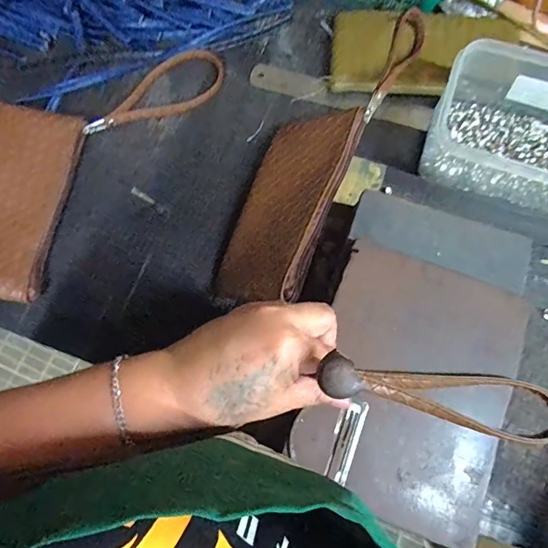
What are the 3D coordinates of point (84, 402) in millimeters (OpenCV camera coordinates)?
(-99, 67, 215)

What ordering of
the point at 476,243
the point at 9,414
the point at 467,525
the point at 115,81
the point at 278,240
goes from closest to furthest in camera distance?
the point at 9,414, the point at 467,525, the point at 476,243, the point at 278,240, the point at 115,81

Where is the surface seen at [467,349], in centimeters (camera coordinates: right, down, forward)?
(13.5, 5.3, 29.1)

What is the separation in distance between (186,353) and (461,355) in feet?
0.620

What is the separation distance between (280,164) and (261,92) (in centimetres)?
11.7

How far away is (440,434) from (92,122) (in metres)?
0.448

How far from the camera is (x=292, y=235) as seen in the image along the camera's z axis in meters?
0.365

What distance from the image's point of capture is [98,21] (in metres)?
0.478

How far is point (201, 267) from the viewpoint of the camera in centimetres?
42.7

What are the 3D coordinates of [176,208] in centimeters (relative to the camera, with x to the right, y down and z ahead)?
(-10.3, -6.9, 44.4)

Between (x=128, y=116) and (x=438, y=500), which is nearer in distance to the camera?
(x=438, y=500)

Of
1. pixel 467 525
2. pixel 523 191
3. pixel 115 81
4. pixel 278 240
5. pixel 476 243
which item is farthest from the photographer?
pixel 115 81

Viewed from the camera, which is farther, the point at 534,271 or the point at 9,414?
the point at 534,271

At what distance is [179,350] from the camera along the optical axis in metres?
0.238

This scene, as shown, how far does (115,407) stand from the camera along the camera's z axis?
215 mm

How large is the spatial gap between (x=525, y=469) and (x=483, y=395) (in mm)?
133

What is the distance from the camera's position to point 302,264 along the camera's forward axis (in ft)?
1.157

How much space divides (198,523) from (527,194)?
1.435 feet

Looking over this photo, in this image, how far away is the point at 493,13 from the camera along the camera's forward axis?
49.8 centimetres

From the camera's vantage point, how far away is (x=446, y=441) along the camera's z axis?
276mm

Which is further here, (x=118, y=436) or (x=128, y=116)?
(x=128, y=116)

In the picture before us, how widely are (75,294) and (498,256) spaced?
1.271 feet

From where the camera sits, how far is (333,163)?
385 mm
